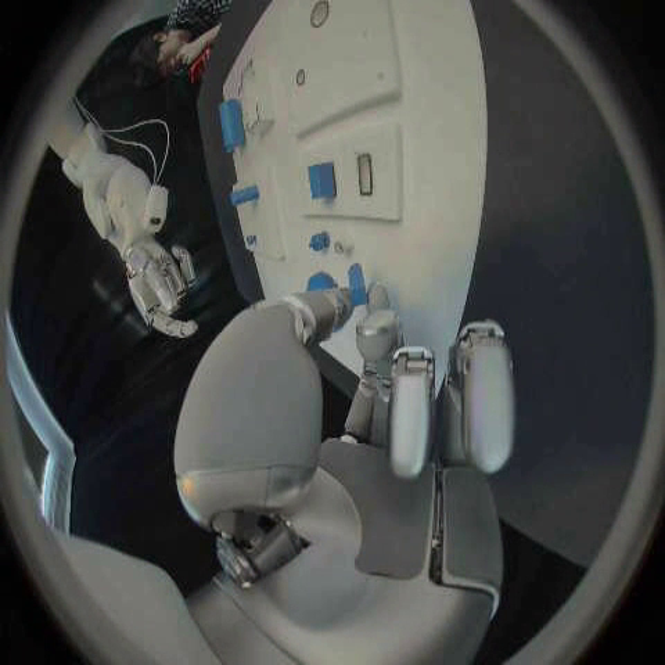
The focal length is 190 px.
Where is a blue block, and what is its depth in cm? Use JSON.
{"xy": [322, 176], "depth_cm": 13.5}
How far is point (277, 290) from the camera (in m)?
0.339
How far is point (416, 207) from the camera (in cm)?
12.1
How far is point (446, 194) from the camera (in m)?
0.103
